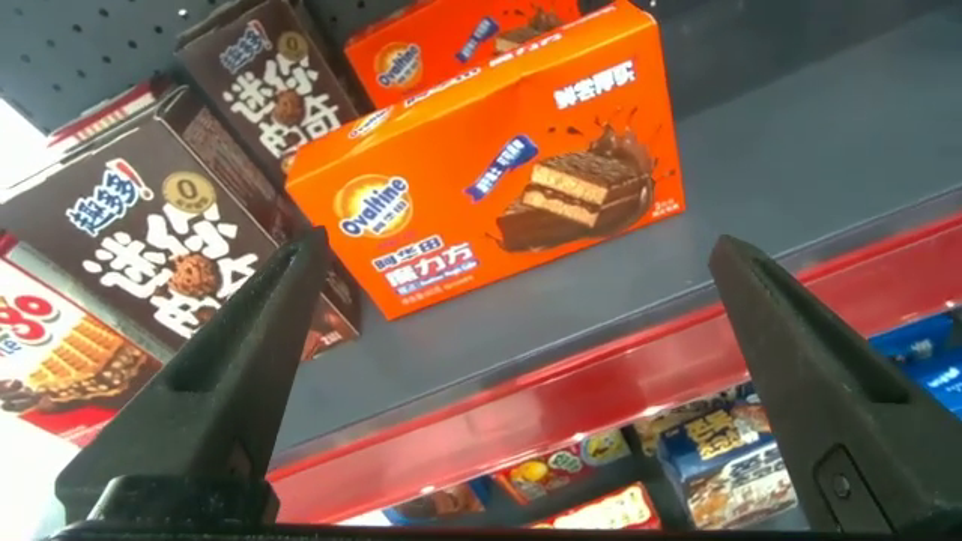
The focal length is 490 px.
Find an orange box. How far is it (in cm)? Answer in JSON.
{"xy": [492, 175], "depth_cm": 23.0}
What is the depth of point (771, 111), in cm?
28.6
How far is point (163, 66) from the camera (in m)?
0.381
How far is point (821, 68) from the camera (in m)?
0.295
